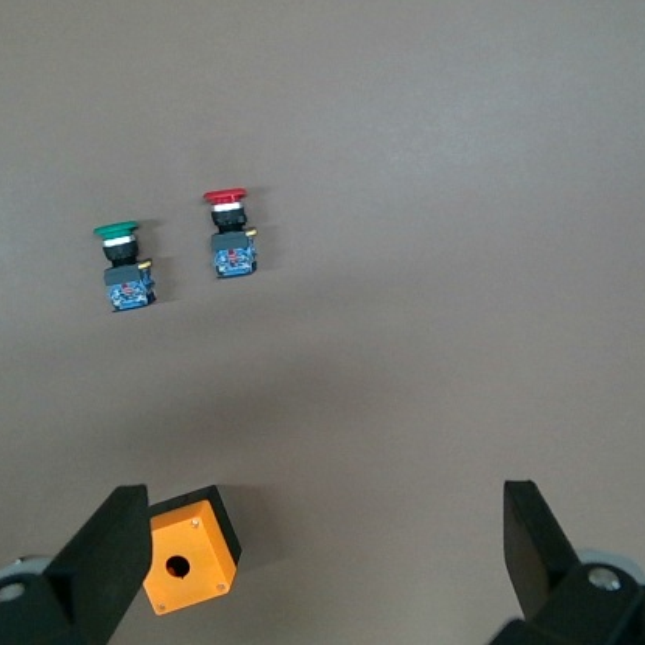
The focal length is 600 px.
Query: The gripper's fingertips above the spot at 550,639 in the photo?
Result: Yes.
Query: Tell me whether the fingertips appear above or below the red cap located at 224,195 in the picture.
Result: In the picture, the fingertips are below the red cap located at 224,195.
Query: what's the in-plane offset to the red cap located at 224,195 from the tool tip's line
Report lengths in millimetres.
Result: The end effector points straight at the red cap located at 224,195 after shifting 111 millimetres left and 87 millimetres up.
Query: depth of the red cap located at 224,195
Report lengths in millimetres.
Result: From the lens, the red cap located at 224,195 is about 530 millimetres away.
